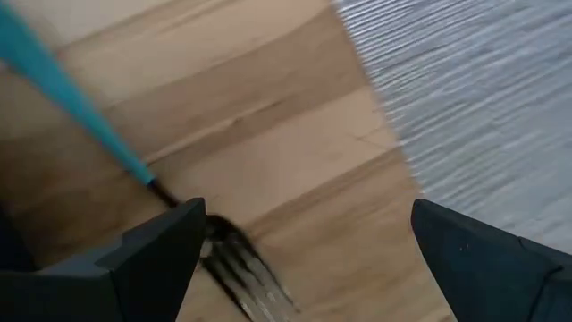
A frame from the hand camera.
Which is farther out, pixel [87, 50] or pixel [462, 56]? -> pixel [462, 56]
Compute the depth of the teal-handled fork at pixel [80, 113] in camera coordinates. Answer in inches. Number only. -> 4.8
Guess how far pixel [273, 147] is from the lens. Answer in inches. Number only. -> 5.3
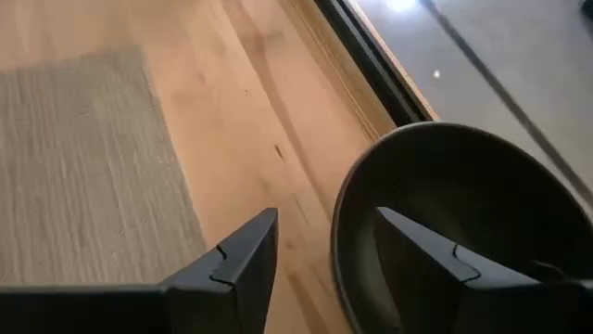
Which is farther out, pixel [451, 22] or the dark bowl at pixel [463, 223]? -> pixel [451, 22]
Compute the depth of pixel [243, 107] in camera coordinates. Answer in inches. Number only. -> 9.7
Guess how far pixel [527, 212] is from the lens. Answer in inches. Number only. -> 7.3
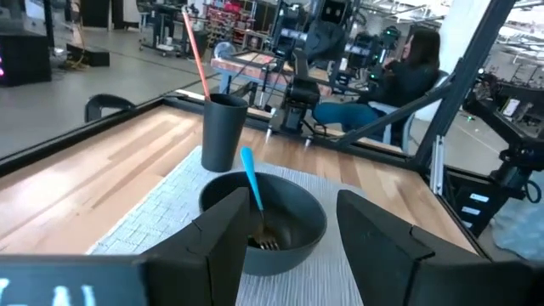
Which is farther out, pixel [267, 135] or the bowl at pixel [265, 223]? -> pixel [267, 135]
Compute the depth of the table at pixel [127, 161] in camera coordinates. Answer in inches. Number only. -> 18.9
Guess how far pixel [411, 65] is from the lens. Answer in inches. Number only. -> 73.2
